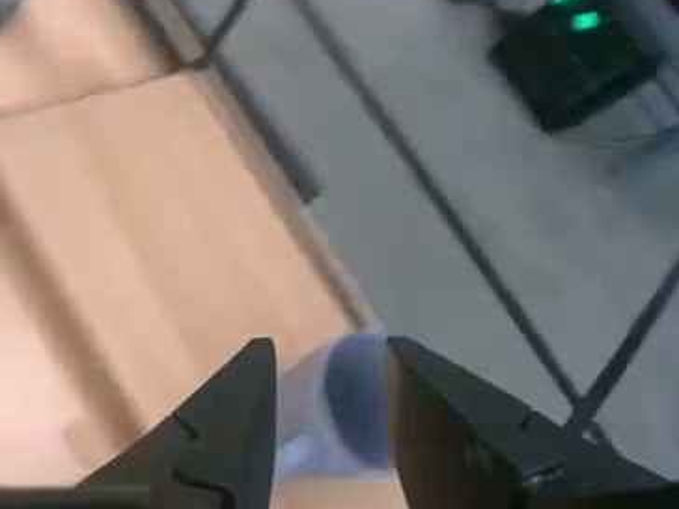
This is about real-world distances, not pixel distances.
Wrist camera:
What's the straight distance from point (226,291) over to point (540,68)? Reply in plain English.
254.5 cm
How far is point (226,291) from where the picture was taken? Reply in plain English.
About 44.9 cm.
Who's farther from the camera here, point (471,8) or point (342,472)? Reply in plain English.
Point (471,8) is the more distant one.
Between point (55,161) and point (560,392), what's closest to the camera? Reply in plain English.
Point (55,161) is closer to the camera.
please estimate depth for point (12,385)
Reply in plain English.
Somewhere near 37.7 cm.
Is point (540,68) at less than 500 cm from the camera? (yes/no)
Yes.
Not the pixel distance, the real one: how far is point (471,8) from point (55,161)? Reply in plain English.
They're about 277.7 cm apart.
